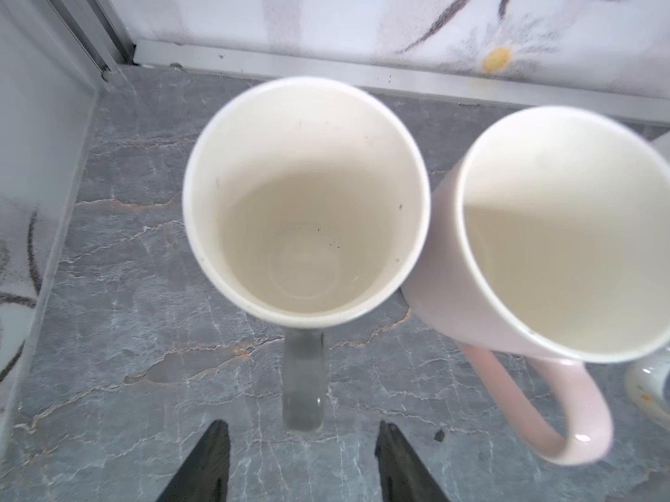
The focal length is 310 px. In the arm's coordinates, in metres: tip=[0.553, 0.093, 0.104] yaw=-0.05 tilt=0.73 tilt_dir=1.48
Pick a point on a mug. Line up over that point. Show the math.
Mug: pixel (561, 193)
Going straight down, the gripper lands at: (297, 391)
Offset right in the picture ≈ 0.106 m
Offset up in the picture ≈ 0.080 m
Picture right, in the arm's axes = (cos(yaw), sin(yaw)) = (cos(-0.05), sin(-0.05)) = (0.999, -0.050)
Picture up, in the arm's axes = (-sin(yaw), cos(yaw)) = (0.050, 0.999)
Move = offset right × picture right + offset up × picture up = 0.106 × (0.999, -0.050) + 0.080 × (0.050, 0.999) = (0.110, 0.075) m
Goal = tip + move = (0.553, 0.093) + (0.110, 0.075) = (0.663, 0.168) m
Length of the move = √(0.110² + 0.075²) = 0.133 m
Already lined up (within 0.02 m)? 0.133 ≥ 0.02, so no
